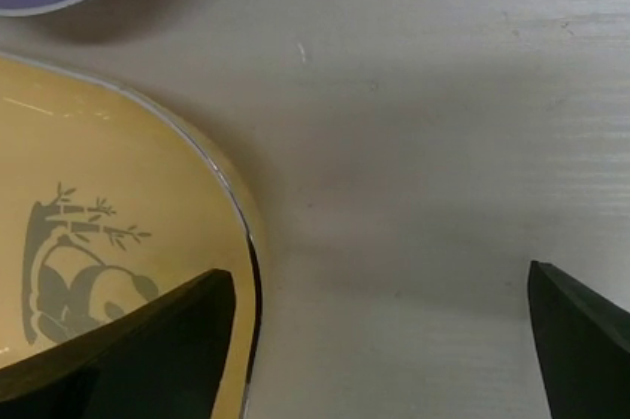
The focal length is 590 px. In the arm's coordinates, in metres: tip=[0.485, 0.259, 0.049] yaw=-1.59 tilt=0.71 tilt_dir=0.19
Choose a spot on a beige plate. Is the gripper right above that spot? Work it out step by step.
Beige plate: pixel (75, 202)
Spot straight below the gripper: (390, 264)
Gap right in the picture: about -0.092 m
Gap up in the picture: about 0.016 m
Picture right, in the arm's axes = (cos(yaw), sin(yaw)) = (cos(-1.59), sin(-1.59)) = (-0.019, -1.000)
Picture up, in the arm's axes = (-sin(yaw), cos(yaw)) = (1.000, -0.019)
Move = gap right * picture right + gap up * picture up = -0.092 * (-0.019, -1.000) + 0.016 * (1.000, -0.019) = (0.018, 0.092) m
New position = tip + move = (0.485, 0.259) + (0.018, 0.092) = (0.503, 0.351) m
Distance to move = sqrt(0.018^2 + 0.092^2) = 0.094 m
Lined up (within 0.02 m)? 0.094 >= 0.02, so no
